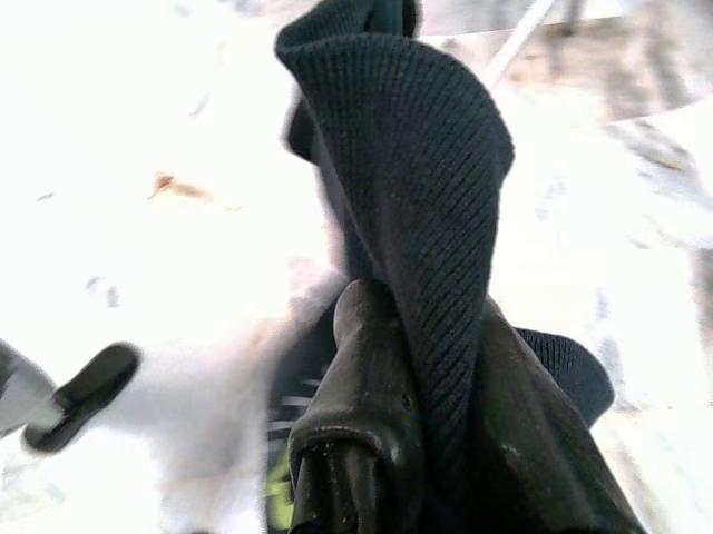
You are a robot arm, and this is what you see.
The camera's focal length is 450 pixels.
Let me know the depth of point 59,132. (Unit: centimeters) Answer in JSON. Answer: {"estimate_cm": 90.3}
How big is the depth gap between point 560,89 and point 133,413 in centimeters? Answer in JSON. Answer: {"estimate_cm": 34.3}
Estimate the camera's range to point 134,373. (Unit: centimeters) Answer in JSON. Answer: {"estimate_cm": 73.4}
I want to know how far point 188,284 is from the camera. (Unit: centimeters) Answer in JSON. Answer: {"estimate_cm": 80.7}
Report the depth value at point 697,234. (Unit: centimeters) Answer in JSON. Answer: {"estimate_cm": 95.7}
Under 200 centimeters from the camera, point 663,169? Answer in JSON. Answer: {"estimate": true}
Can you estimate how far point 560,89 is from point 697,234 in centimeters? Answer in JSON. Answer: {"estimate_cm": 44.1}
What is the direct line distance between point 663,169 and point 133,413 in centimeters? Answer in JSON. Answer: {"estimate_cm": 118.0}
